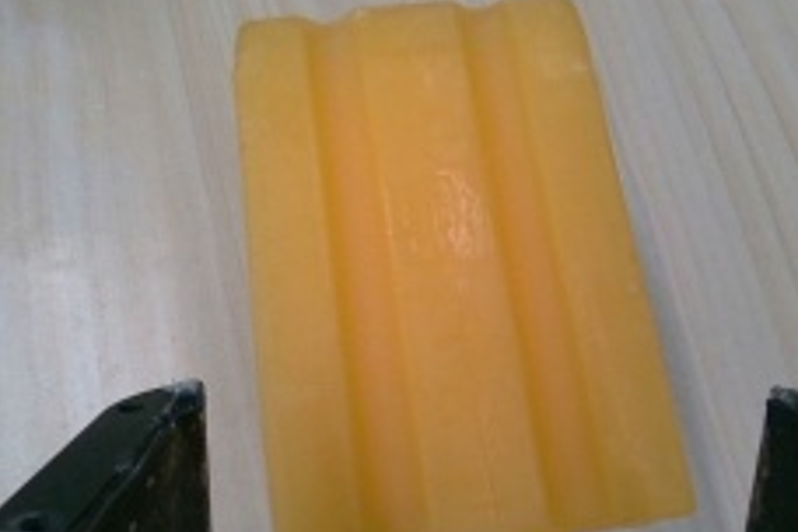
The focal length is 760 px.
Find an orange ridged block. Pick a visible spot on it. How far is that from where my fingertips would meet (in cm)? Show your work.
Where the fingertips would meet: at (464, 414), depth: about 11.2 cm
Orange ridged block: at (470, 425), depth: about 12.9 cm
Forward = object depth - fingertip depth = 12.9 - 11.2 = 1.7 cm
Right of the fingertips: about 0.2 cm
Down from the fingertips: about 0.3 cm
Distance = sqrt(forward^2 + right^2 + down^2) = sqrt(1.7^2 + 0.2^2 + 0.3^2) = 1.7 cm
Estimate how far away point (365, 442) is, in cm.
12.9
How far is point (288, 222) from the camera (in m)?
0.138
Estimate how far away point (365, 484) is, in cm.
12.7
